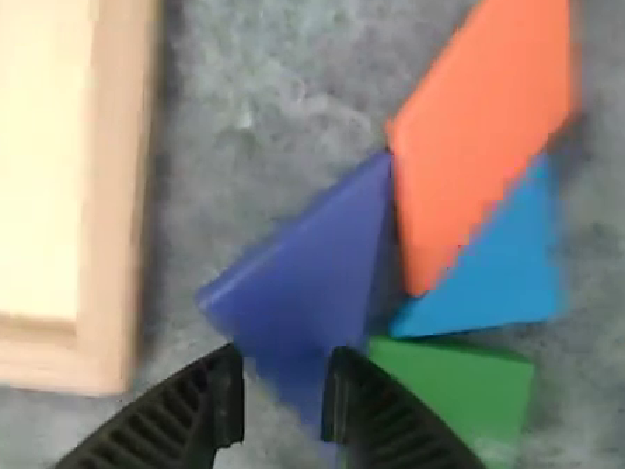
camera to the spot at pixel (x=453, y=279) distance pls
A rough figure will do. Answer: Roughly 13 cm.
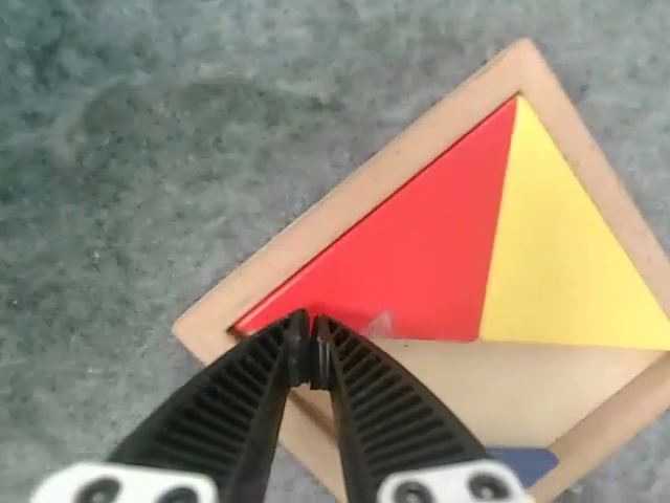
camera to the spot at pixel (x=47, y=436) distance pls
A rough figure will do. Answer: Roughly 13 cm.
